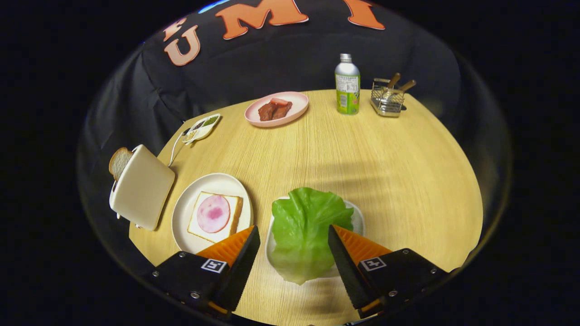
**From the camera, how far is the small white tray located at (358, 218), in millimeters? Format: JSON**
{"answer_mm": 182}

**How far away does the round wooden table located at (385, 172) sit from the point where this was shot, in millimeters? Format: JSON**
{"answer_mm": 235}

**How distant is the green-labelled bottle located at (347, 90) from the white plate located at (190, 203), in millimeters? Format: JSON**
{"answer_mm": 458}

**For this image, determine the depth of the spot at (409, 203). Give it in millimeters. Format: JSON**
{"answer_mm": 187}

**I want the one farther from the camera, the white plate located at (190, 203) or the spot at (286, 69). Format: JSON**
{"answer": "spot at (286, 69)"}

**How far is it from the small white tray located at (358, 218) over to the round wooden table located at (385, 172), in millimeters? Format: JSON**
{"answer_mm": 117}

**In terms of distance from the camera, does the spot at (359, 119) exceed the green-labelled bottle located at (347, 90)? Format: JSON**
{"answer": true}

